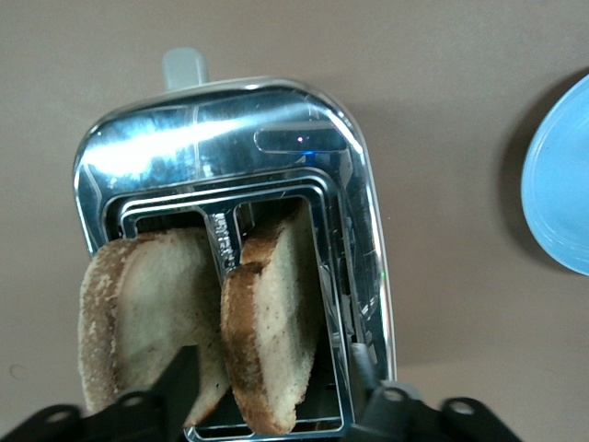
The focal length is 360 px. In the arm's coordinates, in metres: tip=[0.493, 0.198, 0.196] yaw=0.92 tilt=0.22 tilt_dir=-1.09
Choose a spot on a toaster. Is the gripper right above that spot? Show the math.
Toaster: at (207, 154)
Going straight down, the gripper lands at: (274, 359)
Error right in the picture ≈ -0.033 m
Error up in the picture ≈ 0.091 m
Picture right, in the arm's axes = (cos(yaw), sin(yaw)) = (cos(0.92), sin(0.92)) = (0.606, 0.796)
Picture up, in the arm's axes = (-sin(yaw), cos(yaw)) = (-0.796, 0.606)
Move = error right × picture right + error up × picture up = -0.033 × (0.606, 0.796) + 0.091 × (-0.796, 0.606) = (-0.092, 0.029) m
Goal = tip + move = (0.493, 0.198) + (-0.092, 0.029) = (0.401, 0.227) m
Length of the move = √((-0.092)² + 0.029²) = 0.096 m
Lined up (within 0.02 m)? 0.096 ≥ 0.02, so no
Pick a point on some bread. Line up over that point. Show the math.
Bread: at (150, 295)
Going straight down, the gripper lands at: (274, 359)
Error right in the picture ≈ -0.055 m
Error up in the picture ≈ 0.032 m
Picture right, in the arm's axes = (cos(yaw), sin(yaw)) = (cos(0.92), sin(0.92)) = (0.606, 0.796)
Picture up, in the arm's axes = (-sin(yaw), cos(yaw)) = (-0.796, 0.606)
Move = error right × picture right + error up × picture up = -0.055 × (0.606, 0.796) + 0.032 × (-0.796, 0.606) = (-0.059, -0.024) m
Goal = tip + move = (0.493, 0.198) + (-0.059, -0.024) = (0.434, 0.174) m
Length of the move = √((-0.059)² + (-0.024)²) = 0.064 m
Lined up before the move (within 0.02 m)? 0.064 ≥ 0.02, so no
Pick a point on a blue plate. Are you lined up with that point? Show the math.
Blue plate: at (555, 180)
Going straight down, the gripper lands at: (274, 359)
Error right in the picture ≈ 0.227 m
Error up in the picture ≈ 0.048 m
Picture right, in the arm's axes = (cos(yaw), sin(yaw)) = (cos(0.92), sin(0.92)) = (0.606, 0.796)
Picture up, in the arm's axes = (-sin(yaw), cos(yaw)) = (-0.796, 0.606)
Move = error right × picture right + error up × picture up = 0.227 × (0.606, 0.796) + 0.048 × (-0.796, 0.606) = (0.099, 0.210) m
Goal = tip + move = (0.493, 0.198) + (0.099, 0.210) = (0.592, 0.408) m
Length of the move = √(0.099² + 0.210²) = 0.232 m
Lined up (within 0.02 m)? 0.232 ≥ 0.02, so no
